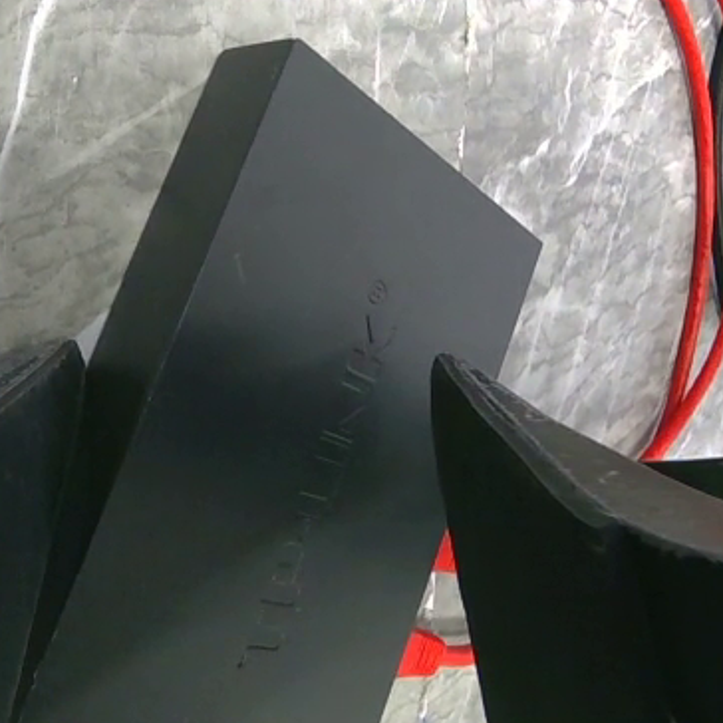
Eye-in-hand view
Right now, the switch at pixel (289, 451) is 2.1 cm from the gripper tips.
